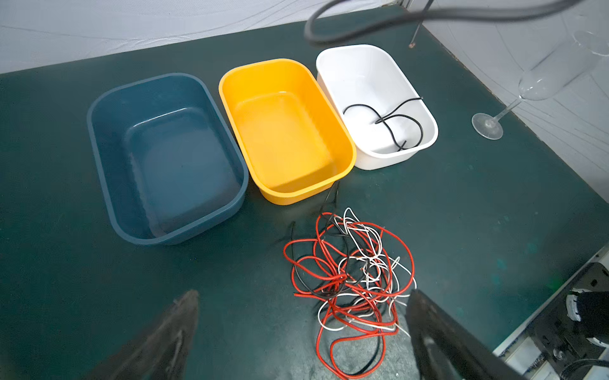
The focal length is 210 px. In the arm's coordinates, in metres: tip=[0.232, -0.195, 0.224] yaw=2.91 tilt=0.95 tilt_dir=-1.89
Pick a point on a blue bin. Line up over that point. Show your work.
Blue bin: pixel (172, 169)
Spot straight below the gripper: (282, 303)
Error right in the image ≈ -0.183 m
Error up in the image ≈ 0.179 m
Image right, in the arm's axes = (cos(yaw), sin(yaw)) = (cos(2.91), sin(2.91)) = (-0.973, 0.230)
Image up, in the arm's axes = (-sin(yaw), cos(yaw)) = (-0.230, -0.973)
Move = error right * image right + error up * image up = -0.183 * (-0.973, 0.230) + 0.179 * (-0.230, -0.973) = (0.137, -0.216) m
New position = tip + move = (0.232, -0.195) + (0.137, -0.216) = (0.369, -0.411) m
Distance to move = sqrt(0.137^2 + (-0.216)^2) = 0.256 m
Lined up before the move (within 0.02 m)? 0.256 >= 0.02, so no
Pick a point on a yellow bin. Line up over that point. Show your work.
Yellow bin: pixel (295, 141)
Spot straight below the gripper: (282, 303)
Error right in the image ≈ 0.013 m
Error up in the image ≈ 0.247 m
Image right, in the arm's axes = (cos(yaw), sin(yaw)) = (cos(2.91), sin(2.91)) = (-0.973, 0.230)
Image up, in the arm's axes = (-sin(yaw), cos(yaw)) = (-0.230, -0.973)
Move = error right * image right + error up * image up = 0.013 * (-0.973, 0.230) + 0.247 * (-0.230, -0.973) = (-0.069, -0.237) m
New position = tip + move = (0.232, -0.195) + (-0.069, -0.237) = (0.163, -0.432) m
Distance to move = sqrt((-0.069)^2 + (-0.237)^2) = 0.247 m
Lined up before the move (within 0.02 m)? 0.247 >= 0.02, so no
